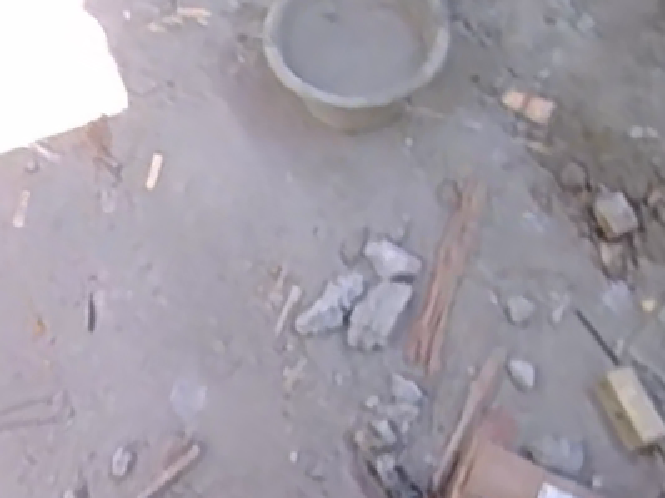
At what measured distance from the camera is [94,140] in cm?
152.9

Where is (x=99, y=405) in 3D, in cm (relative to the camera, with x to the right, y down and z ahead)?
(-30.8, 20.5, 136.0)

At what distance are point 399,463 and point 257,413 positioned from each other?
19.1cm

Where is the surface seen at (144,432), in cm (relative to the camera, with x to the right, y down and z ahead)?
(-24.5, 23.5, 134.6)

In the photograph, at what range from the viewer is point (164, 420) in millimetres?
1352

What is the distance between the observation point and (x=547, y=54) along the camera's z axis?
1.645m

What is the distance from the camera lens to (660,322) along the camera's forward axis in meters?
1.500

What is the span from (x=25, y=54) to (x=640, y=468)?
1.043 metres

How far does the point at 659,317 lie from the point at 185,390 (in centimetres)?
65.6

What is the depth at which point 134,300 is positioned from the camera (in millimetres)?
1425

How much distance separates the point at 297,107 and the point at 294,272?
280 mm

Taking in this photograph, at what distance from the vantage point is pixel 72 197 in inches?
58.04

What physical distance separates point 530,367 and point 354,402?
251 mm

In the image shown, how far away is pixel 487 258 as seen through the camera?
153.8cm

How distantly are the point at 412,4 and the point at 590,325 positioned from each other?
0.514 meters

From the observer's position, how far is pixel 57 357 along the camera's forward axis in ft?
4.545

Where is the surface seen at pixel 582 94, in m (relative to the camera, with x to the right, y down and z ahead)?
(0.375, -0.239, 1.629)

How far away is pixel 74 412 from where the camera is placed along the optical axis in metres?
1.355
